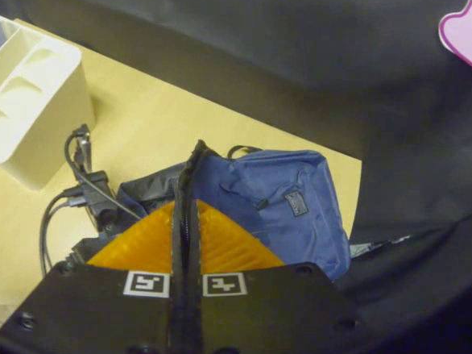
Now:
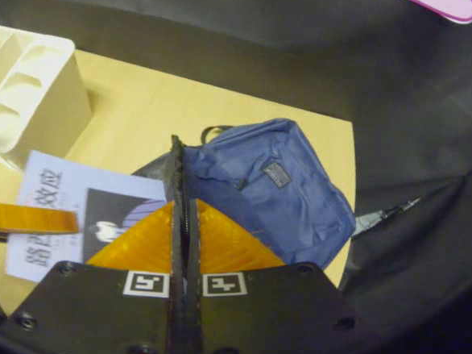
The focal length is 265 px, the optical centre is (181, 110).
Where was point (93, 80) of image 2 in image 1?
[100, 86]
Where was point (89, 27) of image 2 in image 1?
[103, 28]
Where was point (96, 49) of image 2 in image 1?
[107, 52]
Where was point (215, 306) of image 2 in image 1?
on the gripper
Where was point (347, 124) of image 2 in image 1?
[357, 163]
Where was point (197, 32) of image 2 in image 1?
[218, 52]
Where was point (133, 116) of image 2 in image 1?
[137, 132]
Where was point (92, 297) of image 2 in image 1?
on the gripper
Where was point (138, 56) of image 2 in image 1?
[152, 66]
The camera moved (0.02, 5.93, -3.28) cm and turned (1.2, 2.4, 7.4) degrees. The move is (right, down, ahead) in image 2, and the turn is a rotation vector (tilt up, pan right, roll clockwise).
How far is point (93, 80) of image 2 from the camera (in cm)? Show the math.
Match in image 1: (100, 86)
Lens distortion: too large to triangulate
Estimated depth ≈ 62.3 cm
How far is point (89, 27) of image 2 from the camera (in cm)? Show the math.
Match in image 1: (103, 28)
Lens distortion: too large to triangulate
Estimated depth ≈ 60.9 cm
